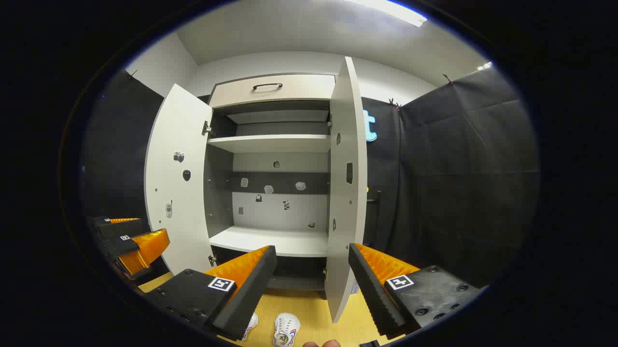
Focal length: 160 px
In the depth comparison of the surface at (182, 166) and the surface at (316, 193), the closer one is the surface at (182, 166).
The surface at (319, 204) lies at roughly 73.9 cm from the camera.
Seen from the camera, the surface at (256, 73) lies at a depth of 106.6 cm.
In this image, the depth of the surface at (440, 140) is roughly 66.6 cm.
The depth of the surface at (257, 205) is 73.3 cm.
